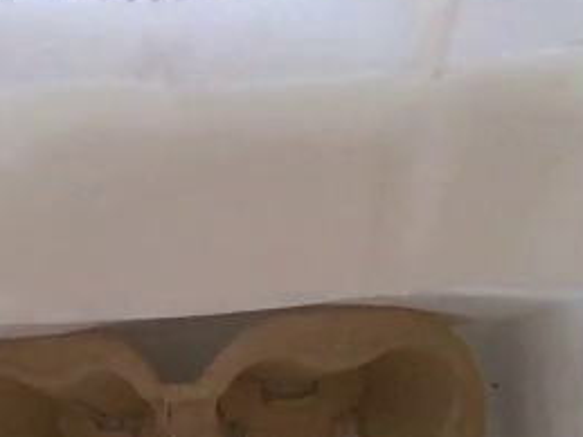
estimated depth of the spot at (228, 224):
0.115 m
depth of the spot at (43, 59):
0.088 m
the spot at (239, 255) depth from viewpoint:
0.122 m
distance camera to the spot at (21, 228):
0.111 m
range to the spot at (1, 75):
0.089 m
